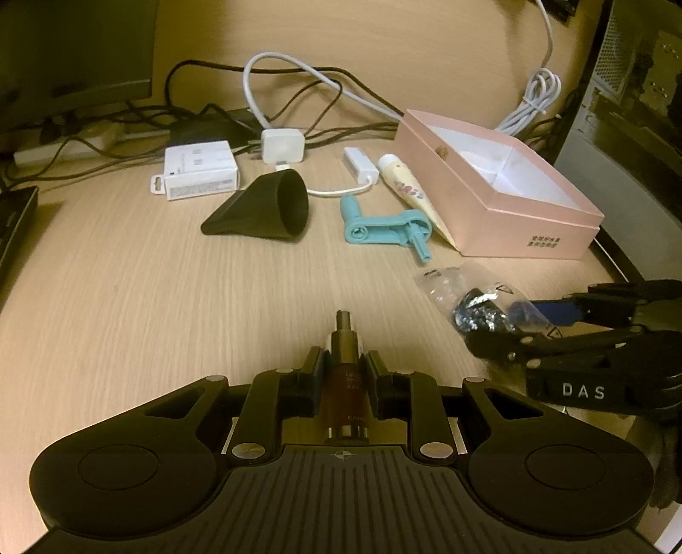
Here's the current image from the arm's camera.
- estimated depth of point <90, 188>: 24.5 cm.
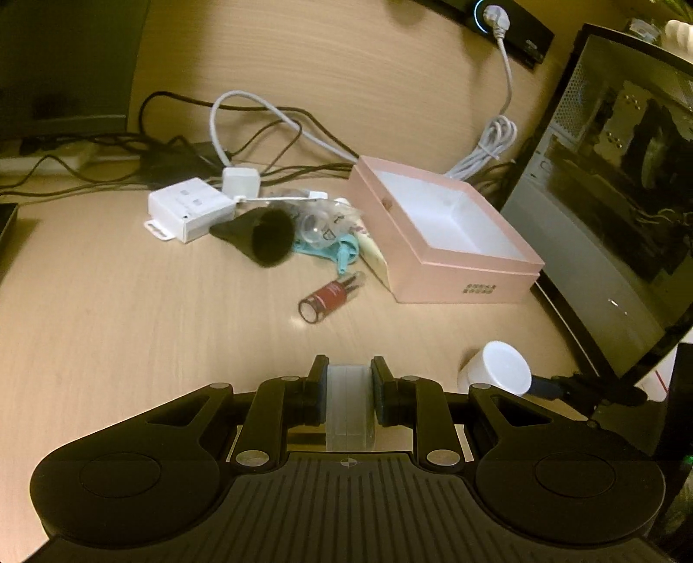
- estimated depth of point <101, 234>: 24.2 cm.
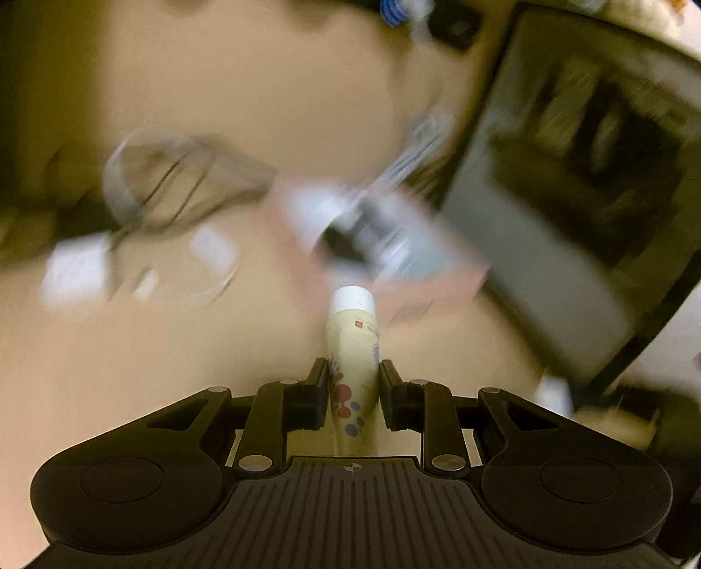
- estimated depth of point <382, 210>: 44.2 cm.
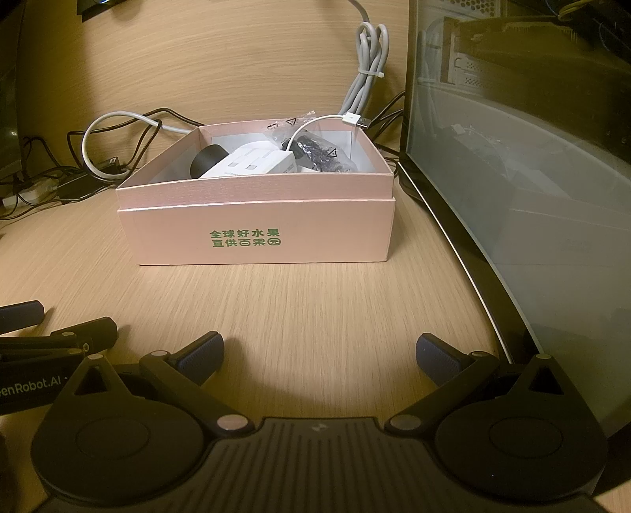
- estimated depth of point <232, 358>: 15.2 cm.
